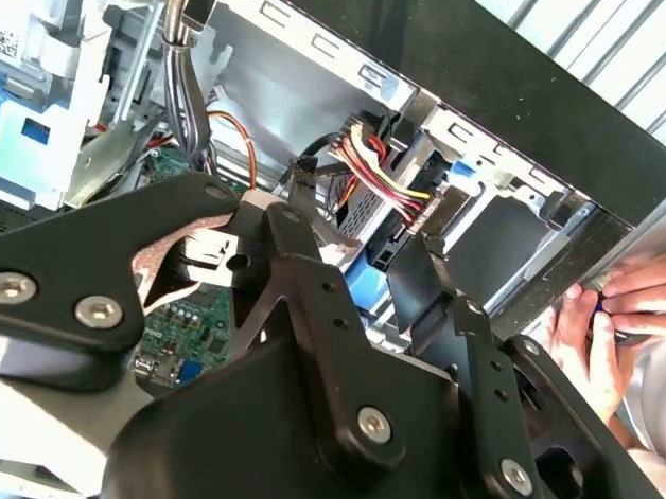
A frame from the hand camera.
- Measure the surface at [375, 170] to the surface at [555, 45], straight line.
A. 22.3 cm
B. 12.3 cm
C. 6.8 cm
D. 40.3 cm
- A. 22.3 cm
- Could you estimate how far the surface at [373, 111] is from the camera?
A. 95.4 cm
B. 34.5 cm
C. 57.4 cm
D. 158.6 cm
- B. 34.5 cm
- Compute the norm of the vector from the surface at [373, 111] to the surface at [647, 243].
A. 31.2 cm
B. 60.6 cm
- A. 31.2 cm
- In this image, is the surface at [115, 279] over 9 cm away from the camera?
A. Yes
B. No
- B. No
- Which is further into the scene, the surface at [404, 230] or the surface at [647, 243]?
A. the surface at [647, 243]
B. the surface at [404, 230]
- A. the surface at [647, 243]
- In terms of depth, which comes first from the camera: the surface at [647, 292] or the surface at [375, 170]?
A. the surface at [375, 170]
B. the surface at [647, 292]
- A. the surface at [375, 170]
